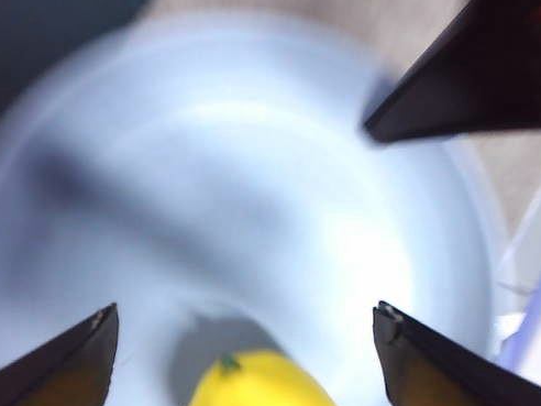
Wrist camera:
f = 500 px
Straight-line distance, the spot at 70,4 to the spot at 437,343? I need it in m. It comes to 0.301m.
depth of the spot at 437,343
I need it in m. Roughly 0.089m.
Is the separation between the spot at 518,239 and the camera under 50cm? Yes
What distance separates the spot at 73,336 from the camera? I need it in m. Around 0.090m.
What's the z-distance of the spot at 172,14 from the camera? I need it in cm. 31.8cm or so.
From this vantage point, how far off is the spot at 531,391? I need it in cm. Its depth is about 6.8cm.
